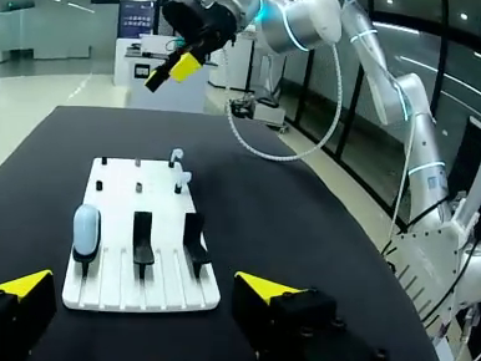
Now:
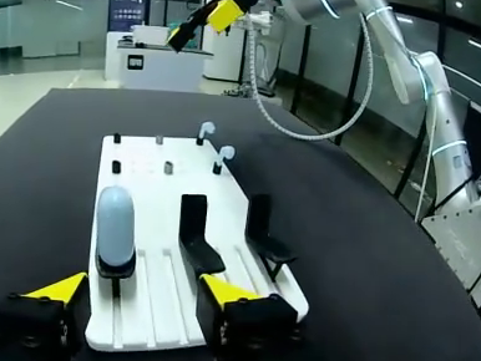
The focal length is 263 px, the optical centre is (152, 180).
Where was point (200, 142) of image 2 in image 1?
[171, 165]
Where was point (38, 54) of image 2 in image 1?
[49, 56]
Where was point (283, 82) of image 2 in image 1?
[288, 92]
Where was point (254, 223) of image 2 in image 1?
[188, 234]
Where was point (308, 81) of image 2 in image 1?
[312, 92]
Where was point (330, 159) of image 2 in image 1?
[296, 178]
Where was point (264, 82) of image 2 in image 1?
[269, 93]
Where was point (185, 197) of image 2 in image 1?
[136, 213]
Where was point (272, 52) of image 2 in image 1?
[277, 63]
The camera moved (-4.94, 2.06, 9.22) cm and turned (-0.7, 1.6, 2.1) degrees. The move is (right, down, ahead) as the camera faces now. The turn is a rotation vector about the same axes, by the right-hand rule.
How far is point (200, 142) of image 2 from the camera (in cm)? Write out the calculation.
Same point in image 1: (171, 165)
Lens distortion: small
Corrected for the turn = (171, 165) rotated by (0.7, -1.6, -2.1) degrees = (163, 161)
Shift in x = 163 - 200 = -37 px
Pixels from centre = 163 - 152 = 11 px
Depth = (focal length * move right - pixels from centre * move ahead) / shift = (263 * (-4.94) - 11 * 9.22) / (-37) = (-1299.22 - 101.42) / (-37) = -1400.64 / (-37) = 37.9 cm
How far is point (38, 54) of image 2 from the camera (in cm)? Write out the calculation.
Same point in image 1: (49, 56)
Lens distortion: too large to triangulate
Depth by eye ~ 431.5 cm
